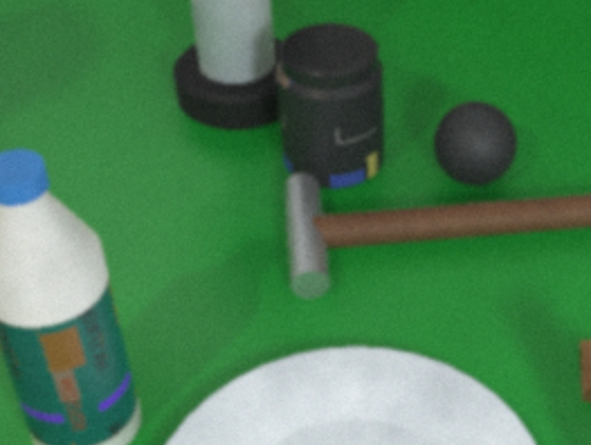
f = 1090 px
Comparing how far the hammer @ 437,223 and the bottle @ 55,318 are from the camera, the farther is the hammer.
Point 246,32 is at a depth of 899 mm.
Point 221,178 sits 887 mm from the camera.
Relative to the camera, point 282,320 sits at a depth of 763 mm.
By my estimate, point 401,196 is 858 mm from the camera.
Of point 201,43 and point 75,261, the camera is farther from point 201,43.
